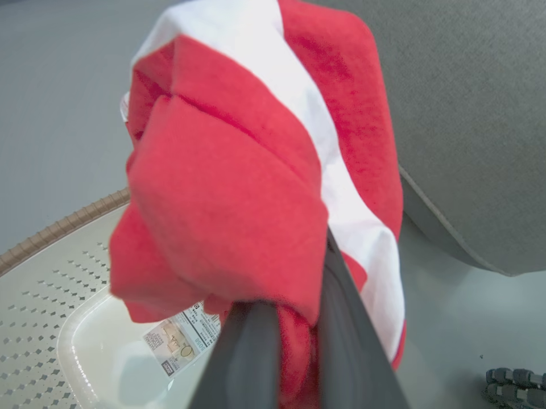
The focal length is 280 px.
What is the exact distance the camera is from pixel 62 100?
36.8 cm

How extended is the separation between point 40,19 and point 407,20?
0.504 metres

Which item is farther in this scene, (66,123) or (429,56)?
(66,123)

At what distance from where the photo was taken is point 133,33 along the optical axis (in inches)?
17.20

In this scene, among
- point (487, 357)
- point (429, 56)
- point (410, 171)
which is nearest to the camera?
point (429, 56)

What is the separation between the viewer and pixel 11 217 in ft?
1.010

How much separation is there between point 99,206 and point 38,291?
0.258 ft

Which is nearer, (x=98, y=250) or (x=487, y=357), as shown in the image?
(x=98, y=250)

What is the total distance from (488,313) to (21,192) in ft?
2.128

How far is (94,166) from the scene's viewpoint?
351 millimetres

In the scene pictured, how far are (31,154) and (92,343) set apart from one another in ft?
0.757

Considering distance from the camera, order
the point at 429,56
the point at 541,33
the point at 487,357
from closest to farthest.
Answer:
1. the point at 541,33
2. the point at 429,56
3. the point at 487,357

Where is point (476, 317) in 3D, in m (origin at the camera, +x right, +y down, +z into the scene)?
(0.305, 0.170, 0.396)

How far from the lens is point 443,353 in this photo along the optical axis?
0.355m

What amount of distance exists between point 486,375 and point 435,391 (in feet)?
0.280

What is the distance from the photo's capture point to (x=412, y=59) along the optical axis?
0.862ft

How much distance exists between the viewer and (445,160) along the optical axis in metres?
0.289

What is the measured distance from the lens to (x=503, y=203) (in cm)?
26.6

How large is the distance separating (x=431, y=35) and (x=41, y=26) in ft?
1.699

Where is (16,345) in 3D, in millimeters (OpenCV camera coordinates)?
(-191, 106, 210)

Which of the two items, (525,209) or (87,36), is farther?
(87,36)

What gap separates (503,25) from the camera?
0.207 metres

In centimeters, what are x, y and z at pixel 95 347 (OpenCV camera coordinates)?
(-17.4, 14.1, 28.1)
